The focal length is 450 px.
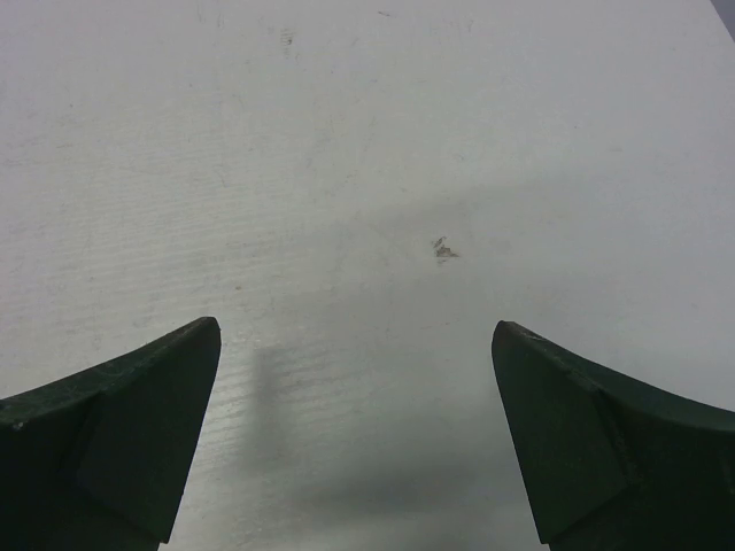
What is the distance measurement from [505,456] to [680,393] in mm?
77

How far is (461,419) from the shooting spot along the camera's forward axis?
0.579 feet

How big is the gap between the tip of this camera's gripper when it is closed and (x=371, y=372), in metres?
0.039

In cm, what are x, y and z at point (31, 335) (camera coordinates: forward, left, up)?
(18.6, 13.9, -2.6)

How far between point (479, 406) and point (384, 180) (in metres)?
0.108

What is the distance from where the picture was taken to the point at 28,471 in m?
0.064

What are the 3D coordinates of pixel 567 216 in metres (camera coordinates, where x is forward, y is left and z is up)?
(0.205, -0.092, 0.026)

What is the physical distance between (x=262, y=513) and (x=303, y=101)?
7.26 inches

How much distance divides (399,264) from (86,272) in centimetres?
13.6

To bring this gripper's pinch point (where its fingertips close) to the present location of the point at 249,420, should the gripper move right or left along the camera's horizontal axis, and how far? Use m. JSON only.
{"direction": "left", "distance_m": 0.042}

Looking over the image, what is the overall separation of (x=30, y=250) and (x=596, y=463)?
22.8 centimetres

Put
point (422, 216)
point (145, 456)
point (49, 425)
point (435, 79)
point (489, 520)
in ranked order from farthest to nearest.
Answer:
point (435, 79) → point (422, 216) → point (489, 520) → point (145, 456) → point (49, 425)

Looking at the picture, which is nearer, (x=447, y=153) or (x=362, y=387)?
(x=362, y=387)

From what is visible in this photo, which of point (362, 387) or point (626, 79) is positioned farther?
point (626, 79)

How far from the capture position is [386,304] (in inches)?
7.53

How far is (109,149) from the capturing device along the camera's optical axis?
0.215 meters

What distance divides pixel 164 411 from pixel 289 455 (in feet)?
0.250

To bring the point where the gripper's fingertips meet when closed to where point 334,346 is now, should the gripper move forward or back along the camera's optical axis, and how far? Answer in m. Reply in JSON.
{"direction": "forward", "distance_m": 0.036}

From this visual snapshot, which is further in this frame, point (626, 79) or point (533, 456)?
point (626, 79)

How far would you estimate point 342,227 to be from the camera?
203mm

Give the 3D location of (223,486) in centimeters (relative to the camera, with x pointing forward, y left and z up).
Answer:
(16.8, 5.3, -8.0)

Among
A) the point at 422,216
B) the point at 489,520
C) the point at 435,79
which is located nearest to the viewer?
the point at 489,520

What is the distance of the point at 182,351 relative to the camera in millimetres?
119

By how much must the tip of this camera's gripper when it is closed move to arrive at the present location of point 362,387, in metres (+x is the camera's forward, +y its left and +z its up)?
(0.031, -0.002, -0.026)

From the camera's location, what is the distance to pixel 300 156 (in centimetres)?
21.4

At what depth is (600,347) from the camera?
186 mm

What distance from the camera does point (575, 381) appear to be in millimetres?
94
